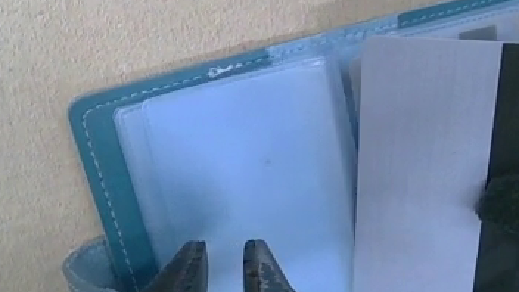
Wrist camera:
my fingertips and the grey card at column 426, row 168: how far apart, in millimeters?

Estimated at 60 millimeters.

